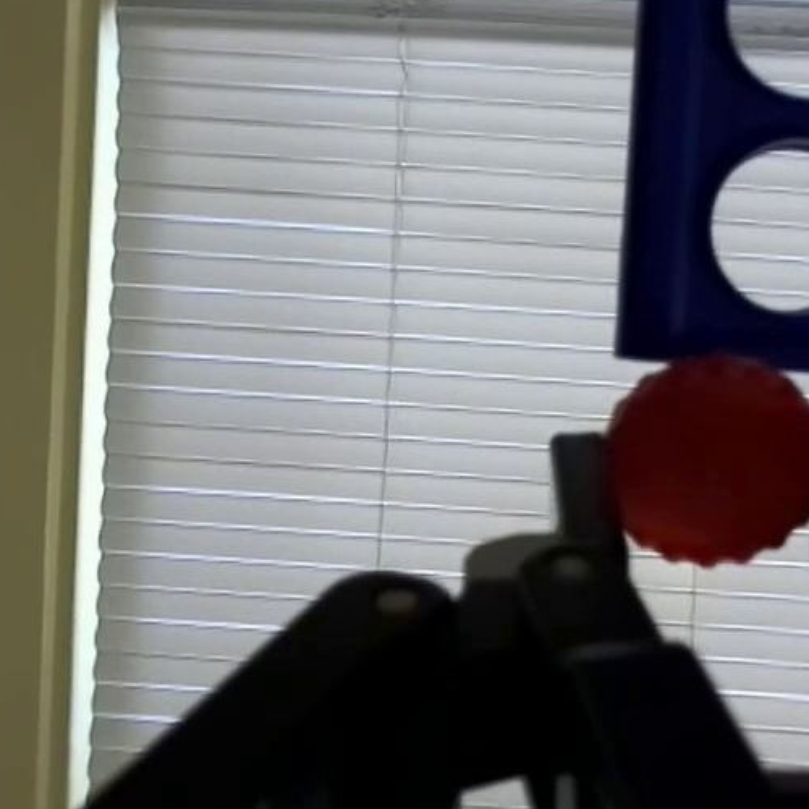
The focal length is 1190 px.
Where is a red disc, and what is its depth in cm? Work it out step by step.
Location: (717, 452)
Edge pixels: (703, 358), (732, 558)
Apparent span = √((732 − 703)² + (558 − 358)²) = 202 px
Physical span ≈ 2.7 cm
Distance = focal length × physical span / apparent span = 1190 × 2.7 / 202 = 15.9 cm
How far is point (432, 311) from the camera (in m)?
0.760
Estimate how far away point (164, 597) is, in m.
0.783
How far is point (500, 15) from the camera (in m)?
0.740
